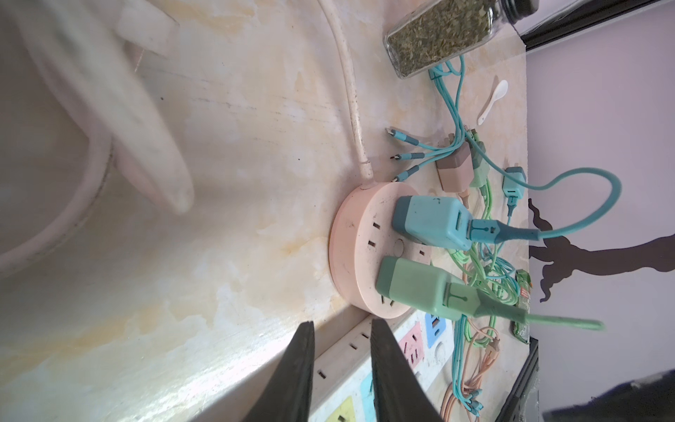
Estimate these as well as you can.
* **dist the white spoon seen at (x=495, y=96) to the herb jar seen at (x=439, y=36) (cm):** 28.7
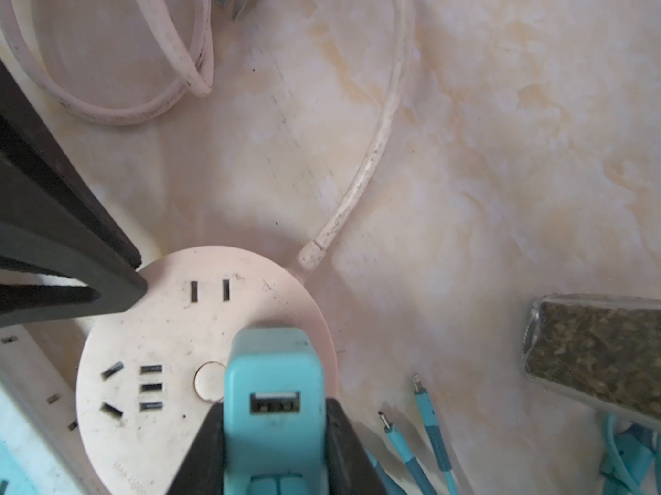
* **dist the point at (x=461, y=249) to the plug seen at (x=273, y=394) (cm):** 13.8
